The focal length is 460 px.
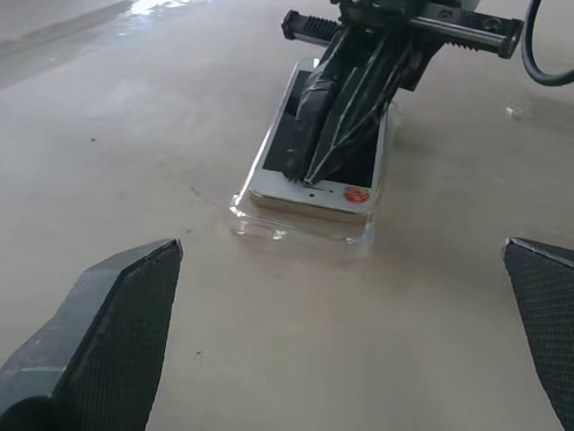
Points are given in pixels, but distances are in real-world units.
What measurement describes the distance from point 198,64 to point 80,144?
104mm

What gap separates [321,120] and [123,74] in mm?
136

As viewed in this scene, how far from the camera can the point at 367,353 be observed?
0.14m

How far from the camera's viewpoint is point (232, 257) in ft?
0.56

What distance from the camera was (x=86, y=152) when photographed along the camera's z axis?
0.690 ft

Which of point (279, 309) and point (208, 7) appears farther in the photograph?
point (208, 7)

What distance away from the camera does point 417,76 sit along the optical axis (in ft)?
0.73

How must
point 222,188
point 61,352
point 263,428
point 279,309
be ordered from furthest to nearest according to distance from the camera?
1. point 222,188
2. point 279,309
3. point 263,428
4. point 61,352

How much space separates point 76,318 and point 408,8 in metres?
0.18

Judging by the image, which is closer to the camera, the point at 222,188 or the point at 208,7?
the point at 222,188

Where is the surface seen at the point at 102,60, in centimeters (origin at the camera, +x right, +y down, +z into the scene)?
(-11.1, -9.3, 28.1)

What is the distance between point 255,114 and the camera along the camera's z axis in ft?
0.81

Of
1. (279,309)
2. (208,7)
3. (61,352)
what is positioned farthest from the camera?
(208,7)

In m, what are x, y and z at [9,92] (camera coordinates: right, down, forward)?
(-0.145, -0.065, 0.245)

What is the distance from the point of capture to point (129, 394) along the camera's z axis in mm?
72

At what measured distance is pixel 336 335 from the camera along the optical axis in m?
0.15

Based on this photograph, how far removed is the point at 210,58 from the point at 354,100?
0.446ft

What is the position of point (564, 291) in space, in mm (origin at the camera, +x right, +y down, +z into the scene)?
(48, 13, 77)

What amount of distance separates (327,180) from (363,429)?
0.10 metres

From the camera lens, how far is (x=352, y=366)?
0.457ft

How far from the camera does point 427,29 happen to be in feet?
0.64

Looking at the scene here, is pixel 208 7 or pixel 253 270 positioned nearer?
pixel 253 270

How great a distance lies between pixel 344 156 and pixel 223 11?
0.22 m
